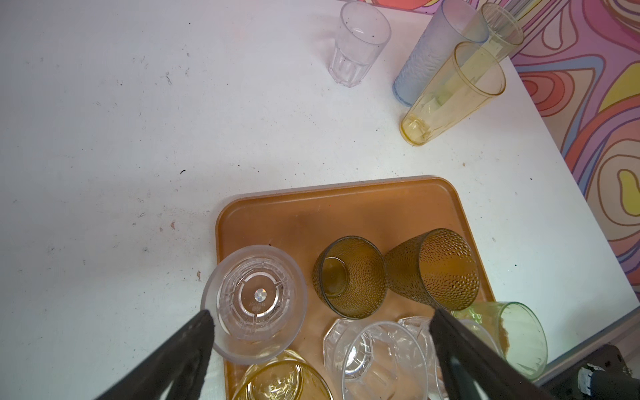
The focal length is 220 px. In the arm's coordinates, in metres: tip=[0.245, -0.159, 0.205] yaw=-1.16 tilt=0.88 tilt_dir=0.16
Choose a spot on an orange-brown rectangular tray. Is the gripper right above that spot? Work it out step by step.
Orange-brown rectangular tray: pixel (387, 211)
Spot straight below the gripper: (273, 304)
Error right in the image: about 0.167 m
Error up in the image: about 0.119 m
Image right, in the arm's axes = (cos(yaw), sin(yaw)) = (cos(-1.16), sin(-1.16)) = (0.399, -0.917)
Image up, in the arm's axes = (-sin(yaw), cos(yaw)) = (0.917, 0.399)
Move = error right * image right + error up * image up = 0.167 * (0.399, -0.917) + 0.119 * (0.917, 0.399) = (0.176, -0.106) m
New position = tip + move = (0.245, -0.159) + (0.176, -0.106) = (0.421, -0.265) m
Length of the move = sqrt(0.176^2 + (-0.106)^2) = 0.205 m
Lined up (within 0.02 m)? 0.205 >= 0.02, so no
